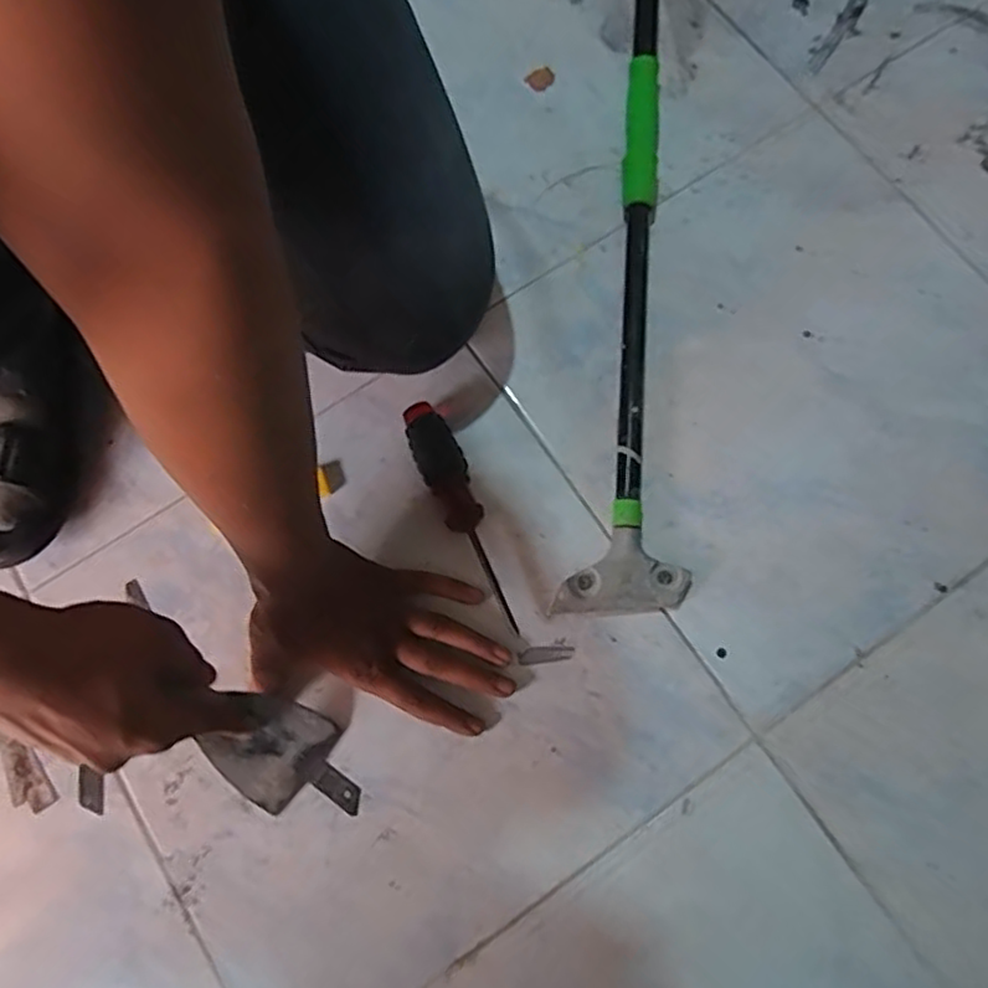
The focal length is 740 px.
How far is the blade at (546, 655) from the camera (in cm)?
54.5
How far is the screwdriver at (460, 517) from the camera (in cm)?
56.2
